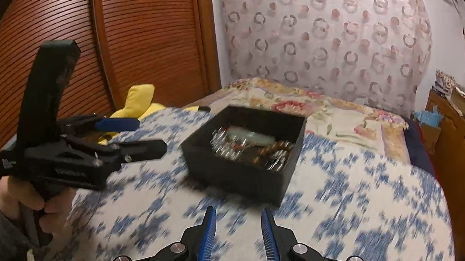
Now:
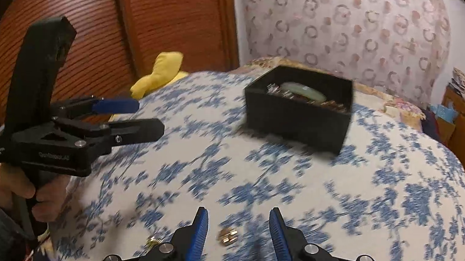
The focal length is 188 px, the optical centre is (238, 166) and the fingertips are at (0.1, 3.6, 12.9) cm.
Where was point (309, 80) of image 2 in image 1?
[258, 121]
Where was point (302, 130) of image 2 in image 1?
[237, 185]
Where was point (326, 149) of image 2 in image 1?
[265, 201]
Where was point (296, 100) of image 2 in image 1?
[228, 158]
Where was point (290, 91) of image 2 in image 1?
[237, 137]
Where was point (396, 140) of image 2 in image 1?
[356, 178]
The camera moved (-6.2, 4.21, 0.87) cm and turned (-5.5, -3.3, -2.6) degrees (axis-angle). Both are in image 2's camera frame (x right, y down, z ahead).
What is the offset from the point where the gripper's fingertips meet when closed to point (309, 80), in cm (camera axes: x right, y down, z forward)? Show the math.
In image 1: (258, 121)
Lens distortion: too large to triangulate
Depth ≈ 26.7 cm
Right of the camera ≈ 11.4 cm
Down from the camera ≈ -14.0 cm
From the fingertips = (right, down, depth) − fingertips = (11.4, -14.0, 26.7) − (0.1, 3.6, 12.9) = (11.3, -17.6, 13.8) cm
Between the fingers? no
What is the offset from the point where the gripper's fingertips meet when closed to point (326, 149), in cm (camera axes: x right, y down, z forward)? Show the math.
In image 1: (265, 201)
Lens distortion: too large to triangulate
Depth ≈ 20.2 cm
Right of the camera ≈ 10.3 cm
Down from the camera ≈ -2.0 cm
From the fingertips = (right, down, depth) − fingertips = (10.3, -2.0, 20.2) − (0.1, 3.6, 12.9) = (10.2, -5.6, 7.3) cm
Between the fingers? no
